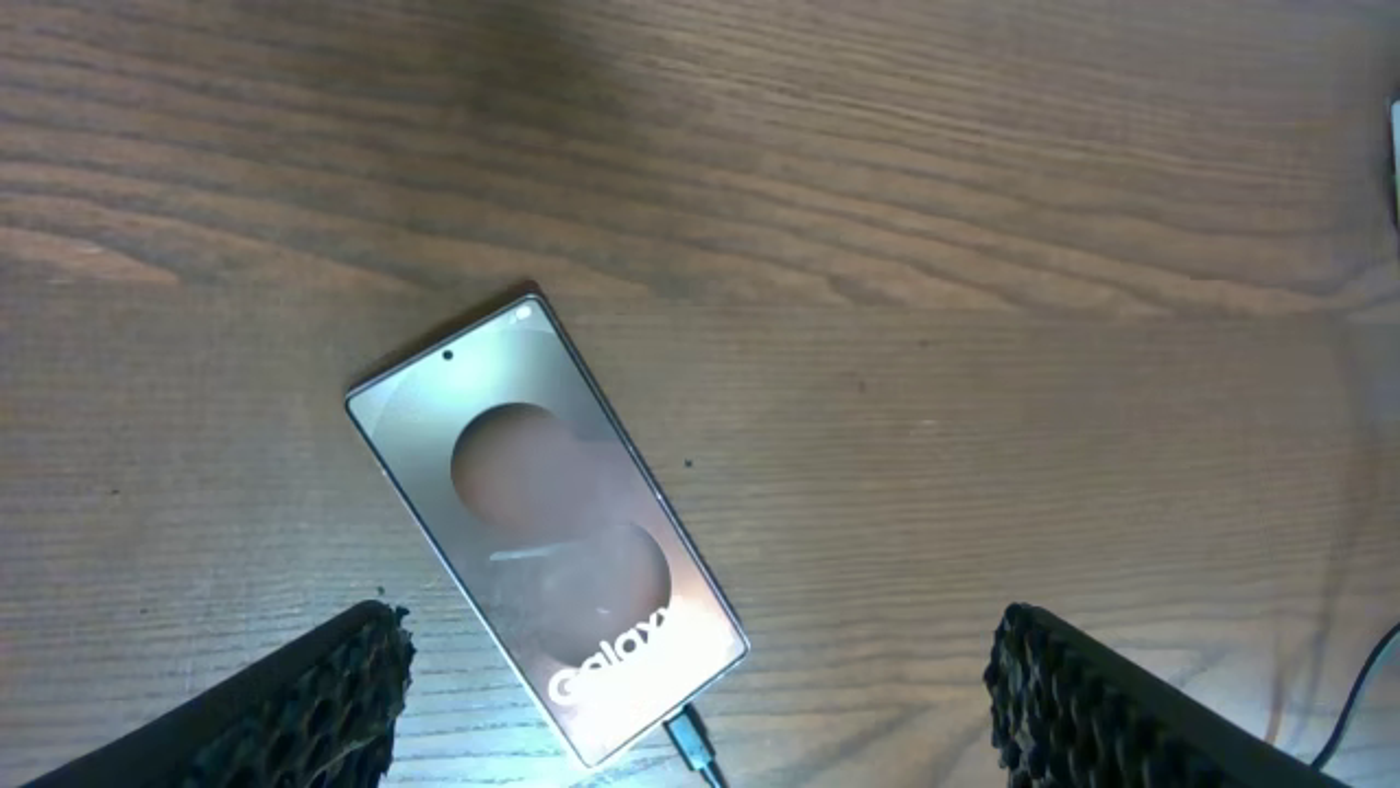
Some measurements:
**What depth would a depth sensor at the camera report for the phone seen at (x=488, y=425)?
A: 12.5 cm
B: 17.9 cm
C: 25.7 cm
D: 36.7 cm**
C

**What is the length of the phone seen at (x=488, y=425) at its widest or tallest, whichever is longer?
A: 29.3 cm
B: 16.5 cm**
B

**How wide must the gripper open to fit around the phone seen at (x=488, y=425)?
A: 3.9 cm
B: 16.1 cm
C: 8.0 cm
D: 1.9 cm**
C

